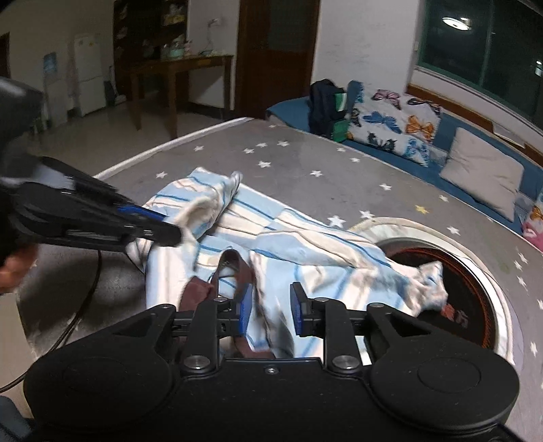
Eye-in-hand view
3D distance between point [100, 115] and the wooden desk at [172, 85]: 2.24 m
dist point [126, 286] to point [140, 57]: 4.45 m
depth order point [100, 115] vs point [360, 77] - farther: Point [100, 115]
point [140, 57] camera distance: 3.04 m
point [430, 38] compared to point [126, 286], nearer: Point [126, 286]
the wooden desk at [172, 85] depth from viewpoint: 1.82 m
